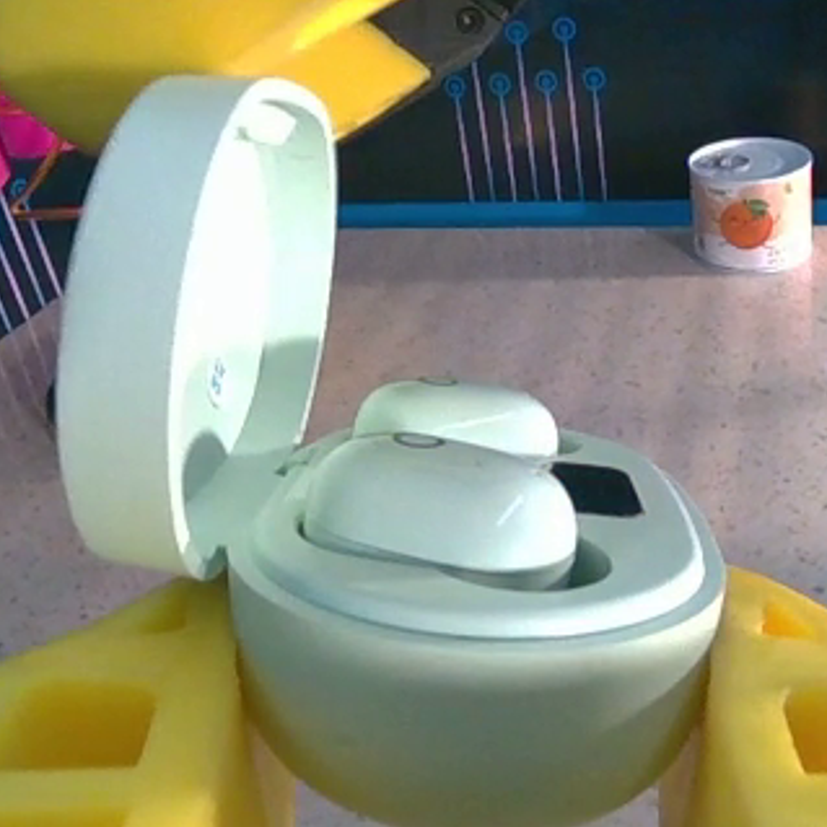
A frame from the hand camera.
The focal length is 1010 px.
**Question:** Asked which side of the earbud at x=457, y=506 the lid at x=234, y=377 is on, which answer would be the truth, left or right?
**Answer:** left

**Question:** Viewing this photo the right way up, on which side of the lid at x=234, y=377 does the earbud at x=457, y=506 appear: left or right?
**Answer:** right

